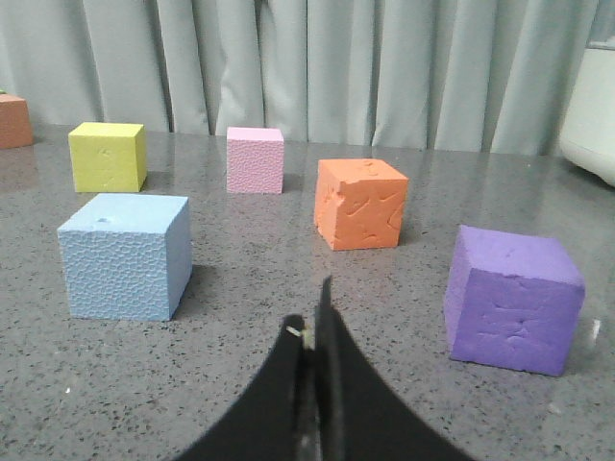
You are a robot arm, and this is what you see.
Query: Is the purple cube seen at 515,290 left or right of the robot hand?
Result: In the photo, the purple cube seen at 515,290 is found to the right of the gripper.
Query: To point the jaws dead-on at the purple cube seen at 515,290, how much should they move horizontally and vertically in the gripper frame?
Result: The in-plane displacement from the gripper axis to the purple cube seen at 515,290 amounts to 10.6 cm to the right and 5.1 cm down.
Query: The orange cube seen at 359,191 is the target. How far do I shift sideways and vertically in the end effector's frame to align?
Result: The sideways and vertical offset from the gripper's axis to the orange cube seen at 359,191 is 3.9 cm to the right and 4.1 cm down.
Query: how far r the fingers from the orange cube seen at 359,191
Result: From the end effector fingertips to the orange cube seen at 359,191 it is 26.9 cm.
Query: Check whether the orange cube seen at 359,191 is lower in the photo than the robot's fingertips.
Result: No.
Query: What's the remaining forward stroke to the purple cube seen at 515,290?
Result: For the fingertips to be even with the purple cube seen at 515,290, the arm must advance 12.3 cm.
